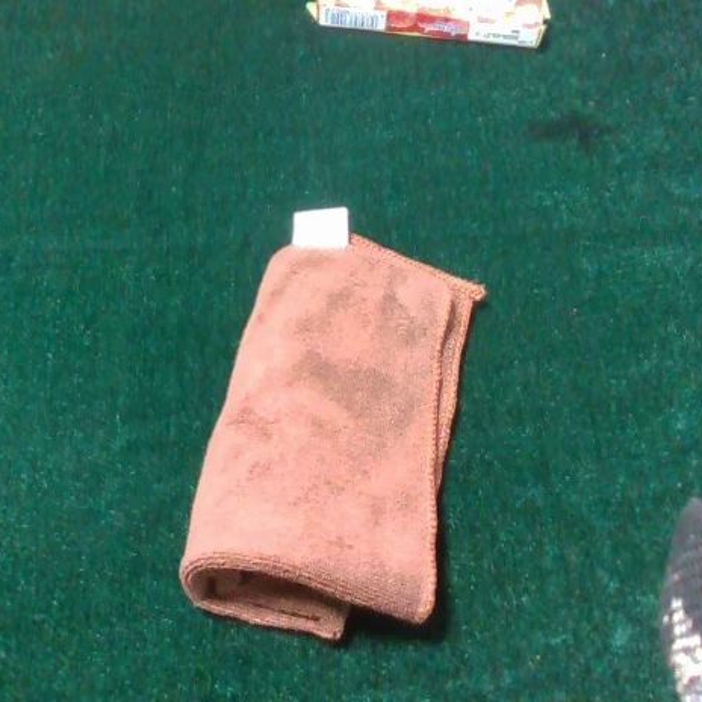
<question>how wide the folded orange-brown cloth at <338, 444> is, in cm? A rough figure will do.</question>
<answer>10cm</answer>
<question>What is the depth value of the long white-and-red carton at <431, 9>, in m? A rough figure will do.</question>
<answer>0.52m</answer>
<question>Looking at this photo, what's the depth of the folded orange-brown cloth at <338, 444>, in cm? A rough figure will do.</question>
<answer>37cm</answer>
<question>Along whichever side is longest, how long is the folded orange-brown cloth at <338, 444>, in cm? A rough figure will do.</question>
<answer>18cm</answer>
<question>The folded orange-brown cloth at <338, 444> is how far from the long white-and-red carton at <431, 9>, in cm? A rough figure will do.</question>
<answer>28cm</answer>
